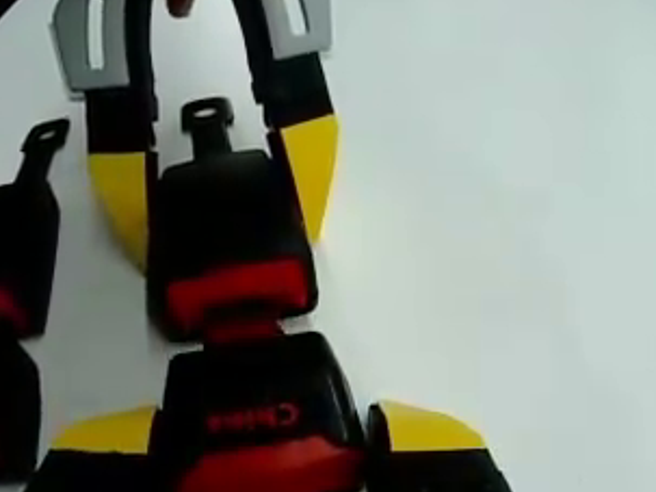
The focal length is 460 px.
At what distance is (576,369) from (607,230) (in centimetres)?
8.4

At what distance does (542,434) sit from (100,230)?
0.629 feet

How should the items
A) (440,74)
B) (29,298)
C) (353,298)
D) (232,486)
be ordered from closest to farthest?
(232,486), (29,298), (353,298), (440,74)

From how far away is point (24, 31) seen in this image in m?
0.365

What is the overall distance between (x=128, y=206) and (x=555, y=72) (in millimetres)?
306

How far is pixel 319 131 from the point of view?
0.526 feet

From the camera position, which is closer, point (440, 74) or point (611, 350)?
point (611, 350)

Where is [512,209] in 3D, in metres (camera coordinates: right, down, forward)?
(0.087, -0.016, 0.203)

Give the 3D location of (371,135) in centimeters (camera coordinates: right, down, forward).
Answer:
(2.4, -5.7, 23.5)

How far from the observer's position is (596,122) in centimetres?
25.8

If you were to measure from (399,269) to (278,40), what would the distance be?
0.096 metres

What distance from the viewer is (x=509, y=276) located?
0.176m

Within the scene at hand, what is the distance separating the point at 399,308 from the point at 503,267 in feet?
0.166

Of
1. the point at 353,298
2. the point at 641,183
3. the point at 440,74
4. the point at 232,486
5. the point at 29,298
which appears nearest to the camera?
the point at 232,486

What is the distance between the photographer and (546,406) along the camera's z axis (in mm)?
138

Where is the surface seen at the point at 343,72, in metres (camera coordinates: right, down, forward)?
(0.012, -0.110, 0.279)

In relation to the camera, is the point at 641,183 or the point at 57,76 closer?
the point at 641,183

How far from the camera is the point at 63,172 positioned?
20.7cm

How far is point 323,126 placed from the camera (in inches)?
6.31

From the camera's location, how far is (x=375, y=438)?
4.08 inches

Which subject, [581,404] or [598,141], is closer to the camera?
[581,404]

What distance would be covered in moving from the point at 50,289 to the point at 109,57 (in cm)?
9.4

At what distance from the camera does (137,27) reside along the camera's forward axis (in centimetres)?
13.0
